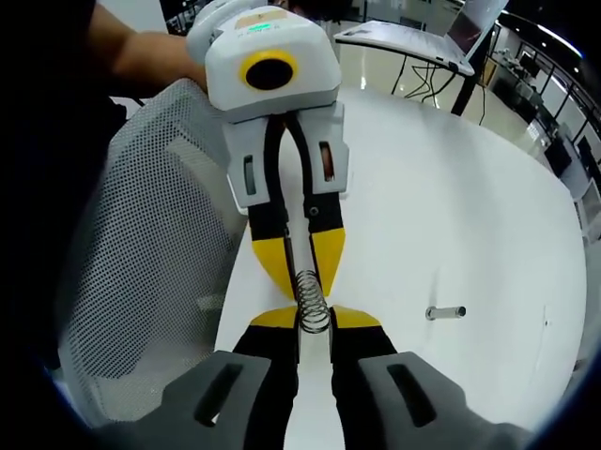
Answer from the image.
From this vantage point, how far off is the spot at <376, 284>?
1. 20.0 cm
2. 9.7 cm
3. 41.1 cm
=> 1. 20.0 cm
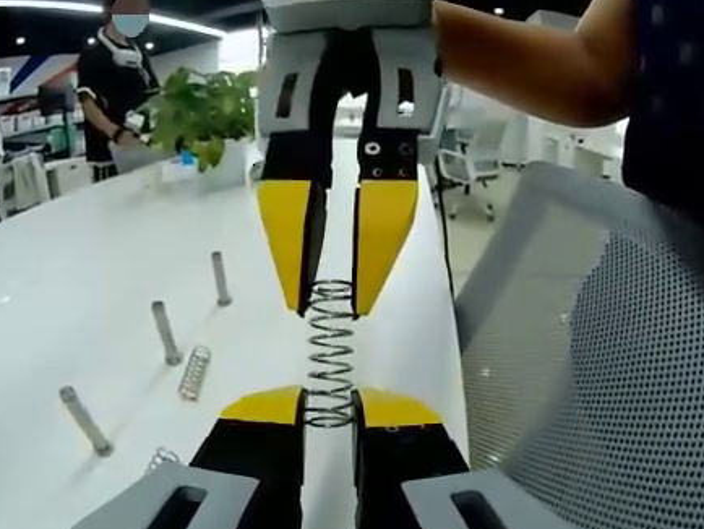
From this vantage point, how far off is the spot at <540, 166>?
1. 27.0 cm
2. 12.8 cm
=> 1. 27.0 cm
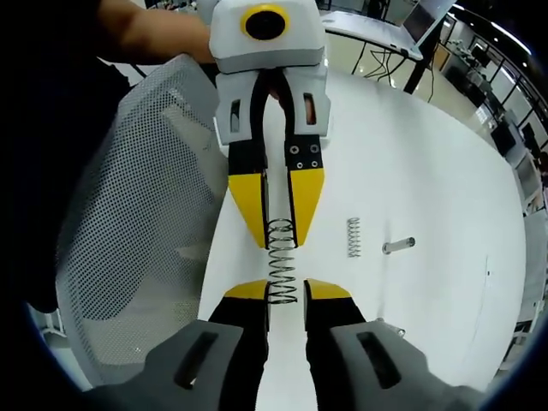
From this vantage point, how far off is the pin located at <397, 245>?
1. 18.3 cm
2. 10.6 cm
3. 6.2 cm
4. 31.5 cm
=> 1. 18.3 cm
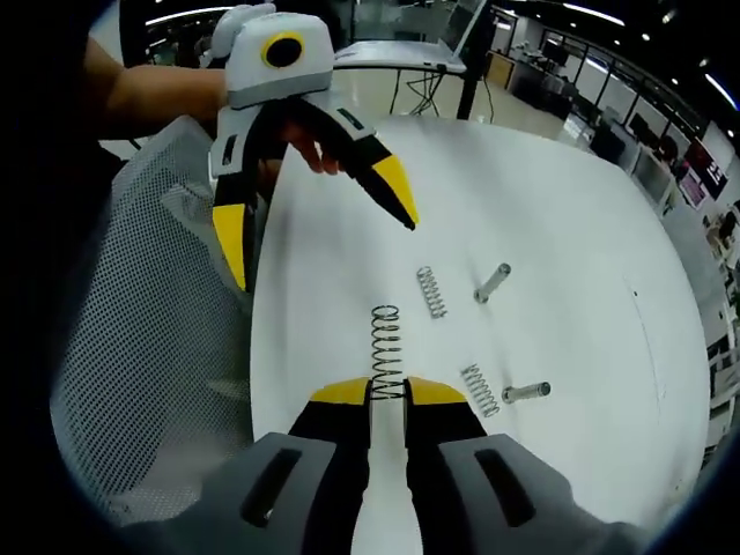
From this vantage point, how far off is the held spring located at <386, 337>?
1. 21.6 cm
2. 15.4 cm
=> 1. 21.6 cm
